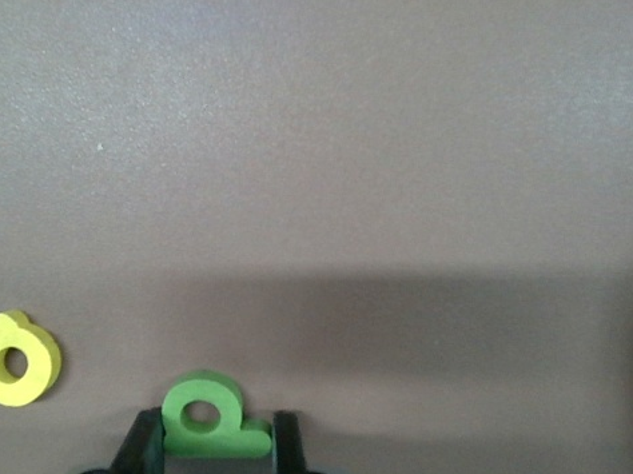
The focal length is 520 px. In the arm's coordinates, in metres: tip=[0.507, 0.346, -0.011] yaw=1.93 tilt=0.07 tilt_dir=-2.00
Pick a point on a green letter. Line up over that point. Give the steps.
Green letter: pixel (203, 415)
Where the gripper would land: (220, 443)
Offset right in the picture ≈ -0.004 m
Offset up in the picture ≈ 0.011 m
Picture right, in the arm's axes = (cos(yaw), sin(yaw)) = (cos(1.93), sin(1.93)) = (-0.352, 0.936)
Picture up, in the arm's axes = (-sin(yaw), cos(yaw)) = (-0.936, -0.352)
Move = offset right · picture right + offset up · picture up = -0.004 · (-0.352, 0.936) + 0.011 · (-0.936, -0.352) = (-0.009, -0.008) m
New position = tip + move = (0.507, 0.346) + (-0.009, -0.008) = (0.498, 0.338) m
Length of the move = √((-0.009)² + (-0.008)²) = 0.012 m
Lined up to begin with (within 0.02 m)? 0.012 < 0.02, so yes
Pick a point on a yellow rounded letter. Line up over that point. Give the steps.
Yellow rounded letter: pixel (12, 358)
Where the gripper would land: (220, 443)
Offset right in the picture ≈ -0.064 m
Offset up in the picture ≈ 0.029 m
Picture right, in the arm's axes = (cos(yaw), sin(yaw)) = (cos(1.93), sin(1.93)) = (-0.352, 0.936)
Picture up, in the arm's axes = (-sin(yaw), cos(yaw)) = (-0.936, -0.352)
Move = offset right · picture right + offset up · picture up = -0.064 · (-0.352, 0.936) + 0.029 · (-0.936, -0.352) = (-0.005, -0.070) m
New position = tip + move = (0.507, 0.346) + (-0.005, -0.070) = (0.502, 0.276) m
Length of the move = √((-0.005)² + (-0.070)²) = 0.070 m
Lined up to begin with (within 0.02 m)? 0.070 ≥ 0.02, so no
